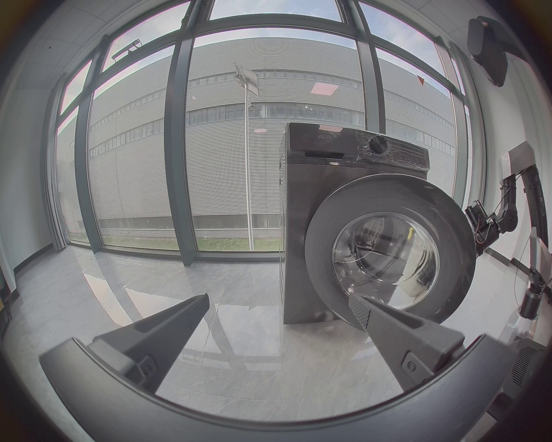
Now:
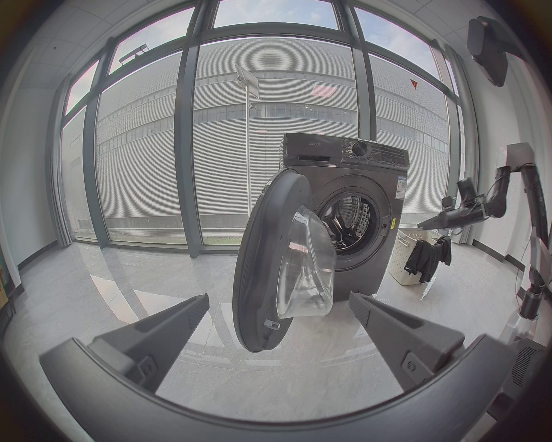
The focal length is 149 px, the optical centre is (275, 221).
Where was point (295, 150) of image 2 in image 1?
[300, 144]
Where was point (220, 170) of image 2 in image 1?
[215, 170]
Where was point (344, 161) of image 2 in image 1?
[361, 160]
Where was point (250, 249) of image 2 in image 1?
moved
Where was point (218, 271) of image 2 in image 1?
[213, 281]
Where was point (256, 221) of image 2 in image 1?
moved
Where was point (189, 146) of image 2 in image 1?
[182, 144]
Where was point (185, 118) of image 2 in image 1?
[177, 114]
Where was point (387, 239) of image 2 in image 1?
[402, 250]
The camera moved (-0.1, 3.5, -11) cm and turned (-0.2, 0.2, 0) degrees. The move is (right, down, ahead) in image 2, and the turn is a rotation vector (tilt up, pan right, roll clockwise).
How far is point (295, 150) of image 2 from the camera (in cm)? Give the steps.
Same point in image 1: (300, 144)
Lens distortion: too large to triangulate
Estimated depth ≈ 49.3 cm
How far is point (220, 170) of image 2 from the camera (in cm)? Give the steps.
Same point in image 1: (215, 170)
Lens distortion: small
Without the rotation = (215, 170) rotated by (0.2, -0.2, 0) degrees = (214, 169)
Parallax in x = 214 - 220 = -6 px, too small to triangulate
Estimated depth ≈ 113.5 cm
